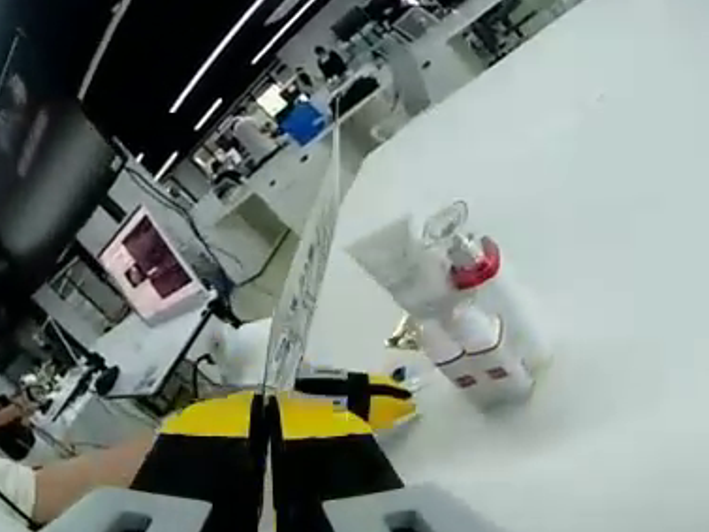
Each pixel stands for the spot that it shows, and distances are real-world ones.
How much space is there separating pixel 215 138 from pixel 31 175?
4.730 m

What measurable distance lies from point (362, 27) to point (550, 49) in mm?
4511

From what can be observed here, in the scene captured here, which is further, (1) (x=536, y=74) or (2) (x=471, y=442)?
(1) (x=536, y=74)

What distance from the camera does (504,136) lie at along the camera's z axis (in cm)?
67.0

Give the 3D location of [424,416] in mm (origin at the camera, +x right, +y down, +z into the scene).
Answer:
(73, 147, 370)

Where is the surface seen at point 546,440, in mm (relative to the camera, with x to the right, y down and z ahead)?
(153, 135, 260)

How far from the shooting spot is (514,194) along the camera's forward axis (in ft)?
1.748

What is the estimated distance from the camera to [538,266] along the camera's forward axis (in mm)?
405

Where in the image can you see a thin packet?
(307, 256)

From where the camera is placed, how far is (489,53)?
9.274 feet

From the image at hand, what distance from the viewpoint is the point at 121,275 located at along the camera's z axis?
34.63 inches

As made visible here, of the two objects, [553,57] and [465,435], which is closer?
[465,435]

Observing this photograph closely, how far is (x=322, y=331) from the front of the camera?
647mm

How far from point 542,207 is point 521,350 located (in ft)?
0.779

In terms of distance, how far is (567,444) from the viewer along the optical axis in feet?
0.802

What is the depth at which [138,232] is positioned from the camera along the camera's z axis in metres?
0.753

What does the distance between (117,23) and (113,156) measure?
2.927 m

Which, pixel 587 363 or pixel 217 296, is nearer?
pixel 587 363
